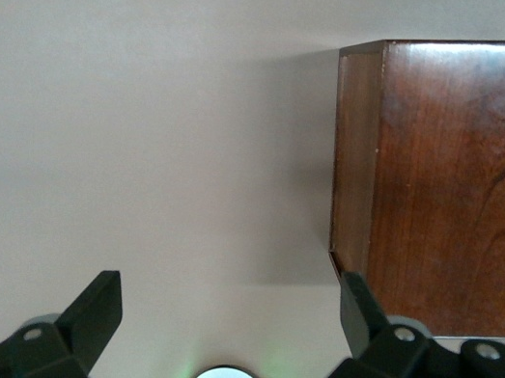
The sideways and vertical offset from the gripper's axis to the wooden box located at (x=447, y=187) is 21.9 centimeters right and 0.2 centimeters up.
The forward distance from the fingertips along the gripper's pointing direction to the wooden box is 23.9 centimeters.
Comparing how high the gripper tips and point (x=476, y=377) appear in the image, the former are higher.
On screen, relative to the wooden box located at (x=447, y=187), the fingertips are lower.
